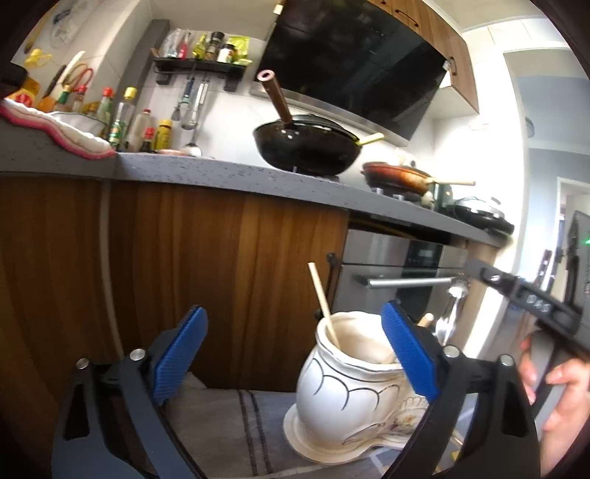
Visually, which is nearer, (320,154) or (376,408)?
(376,408)

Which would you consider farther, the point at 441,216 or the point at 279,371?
the point at 441,216

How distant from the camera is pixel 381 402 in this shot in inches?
5.00

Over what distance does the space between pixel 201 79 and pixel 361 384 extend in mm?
1043

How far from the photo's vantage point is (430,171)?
127.5 centimetres

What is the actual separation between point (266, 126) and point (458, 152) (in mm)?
1224

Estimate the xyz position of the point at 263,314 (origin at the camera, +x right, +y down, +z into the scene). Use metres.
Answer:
(-0.063, 0.142, 0.439)

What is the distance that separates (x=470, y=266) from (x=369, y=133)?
1109mm

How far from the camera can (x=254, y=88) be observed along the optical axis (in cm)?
78.4

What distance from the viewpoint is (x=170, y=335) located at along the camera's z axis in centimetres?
7.9

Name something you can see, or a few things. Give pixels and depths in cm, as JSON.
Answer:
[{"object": "striped cloth", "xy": [236, 416], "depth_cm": 19.8}]

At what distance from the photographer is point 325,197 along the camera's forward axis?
15.71 inches

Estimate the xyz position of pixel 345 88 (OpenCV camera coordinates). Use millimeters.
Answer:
(226, -698, 836)

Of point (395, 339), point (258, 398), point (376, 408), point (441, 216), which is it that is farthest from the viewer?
point (441, 216)

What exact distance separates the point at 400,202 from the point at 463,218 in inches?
23.42

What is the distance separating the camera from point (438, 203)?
3.524ft

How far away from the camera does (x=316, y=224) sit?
1.432ft

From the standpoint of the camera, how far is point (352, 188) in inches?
16.32
